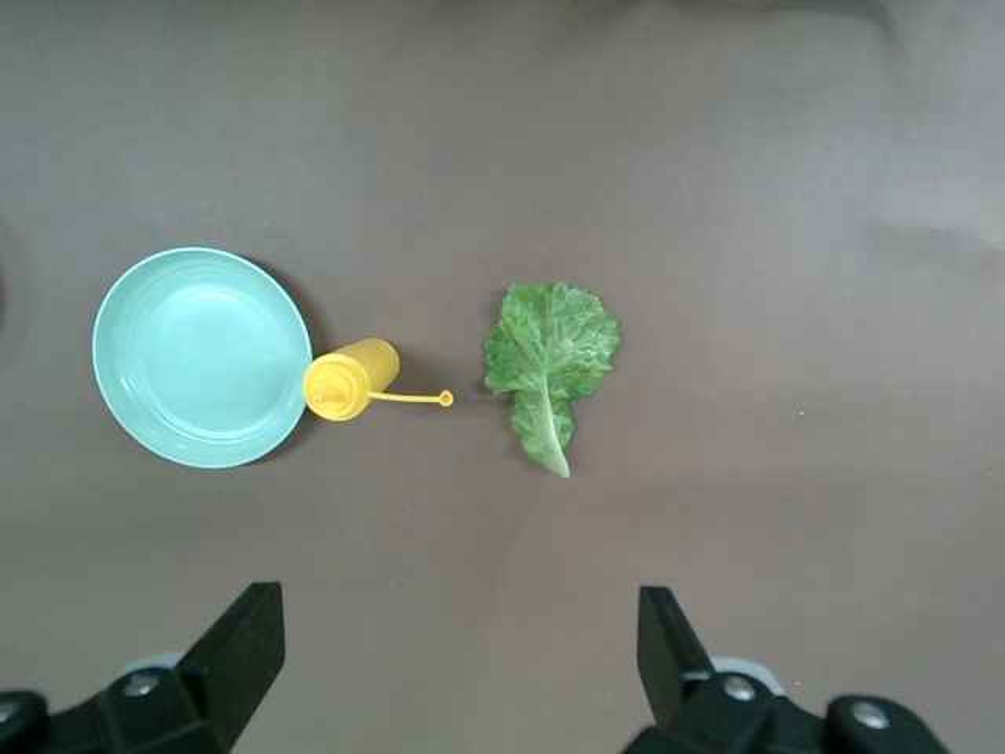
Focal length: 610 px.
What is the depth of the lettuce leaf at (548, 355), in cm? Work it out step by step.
Actual size ≈ 14.1 cm
Edge pixels: (517, 434), (575, 288)
Size in the image = √((575 − 517)² + (434 − 288)²) = 157 px
Distance from the camera = focal length × actual size ÷ size in the image = 610 × 14.1 ÷ 157 = 54.8 cm
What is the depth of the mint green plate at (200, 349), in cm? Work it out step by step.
Actual size ≈ 19.8 cm
Edge pixels: (201, 248), (201, 467)
Size in the image = 467 − 248 = 219 px
Distance from the camera = focal length × actual size ÷ size in the image = 610 × 19.8 ÷ 219 = 55.2 cm
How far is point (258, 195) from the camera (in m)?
0.538
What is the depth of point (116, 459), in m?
0.580
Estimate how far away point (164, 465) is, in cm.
58.1
